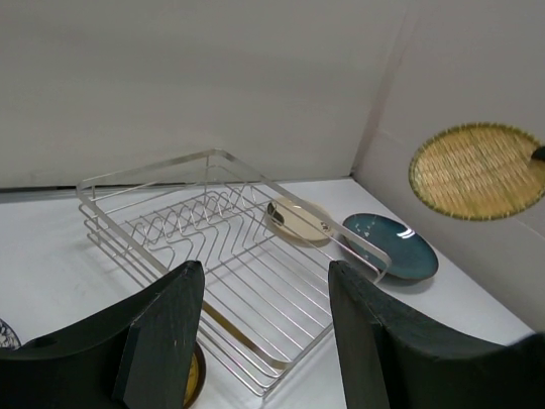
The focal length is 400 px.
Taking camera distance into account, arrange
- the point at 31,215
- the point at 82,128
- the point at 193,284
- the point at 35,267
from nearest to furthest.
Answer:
the point at 193,284 → the point at 35,267 → the point at 31,215 → the point at 82,128

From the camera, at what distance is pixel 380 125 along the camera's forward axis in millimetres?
1083

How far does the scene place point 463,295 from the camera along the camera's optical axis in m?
0.786

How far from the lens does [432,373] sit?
0.048 metres

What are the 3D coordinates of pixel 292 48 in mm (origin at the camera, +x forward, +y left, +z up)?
(835, -41, 323)

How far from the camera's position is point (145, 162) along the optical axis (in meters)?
0.796

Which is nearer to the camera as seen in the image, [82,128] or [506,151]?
[506,151]

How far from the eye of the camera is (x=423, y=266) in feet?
2.634

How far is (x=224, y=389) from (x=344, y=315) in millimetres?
423

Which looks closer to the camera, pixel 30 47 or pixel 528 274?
pixel 30 47

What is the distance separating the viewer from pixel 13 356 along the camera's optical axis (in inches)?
1.89

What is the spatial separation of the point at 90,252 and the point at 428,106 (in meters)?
0.806

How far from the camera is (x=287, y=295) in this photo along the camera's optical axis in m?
0.652

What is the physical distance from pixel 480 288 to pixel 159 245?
66.7cm

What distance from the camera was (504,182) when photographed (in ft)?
1.635

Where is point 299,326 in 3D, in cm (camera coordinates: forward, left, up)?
(59.9, -4.1, -18.8)

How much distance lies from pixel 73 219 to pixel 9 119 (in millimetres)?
180

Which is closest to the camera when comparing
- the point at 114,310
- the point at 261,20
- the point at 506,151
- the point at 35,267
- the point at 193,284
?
the point at 114,310

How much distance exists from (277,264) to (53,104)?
457mm

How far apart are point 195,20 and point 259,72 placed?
173 millimetres

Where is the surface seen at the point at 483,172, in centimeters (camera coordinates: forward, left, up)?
(52.2, -28.3, 4.3)

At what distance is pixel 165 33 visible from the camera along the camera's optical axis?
0.683 meters
